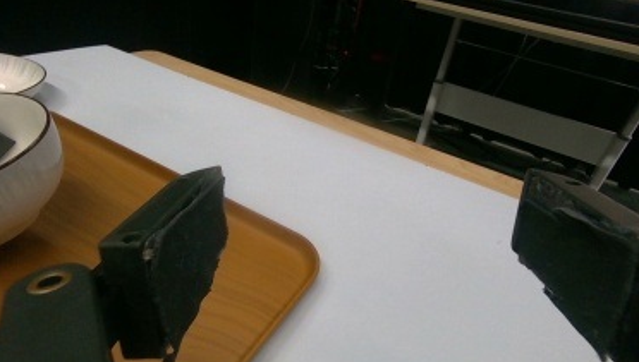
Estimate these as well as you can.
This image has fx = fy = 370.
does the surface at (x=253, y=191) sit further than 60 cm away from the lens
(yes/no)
no

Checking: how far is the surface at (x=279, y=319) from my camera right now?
23.9 cm

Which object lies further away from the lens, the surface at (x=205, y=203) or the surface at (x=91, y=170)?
the surface at (x=91, y=170)

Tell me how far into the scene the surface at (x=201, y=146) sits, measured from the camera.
42.3 cm

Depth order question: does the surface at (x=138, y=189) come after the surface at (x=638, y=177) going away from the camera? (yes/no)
no

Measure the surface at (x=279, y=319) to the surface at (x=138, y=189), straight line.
18.7 cm

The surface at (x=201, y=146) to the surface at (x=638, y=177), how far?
222.2 cm

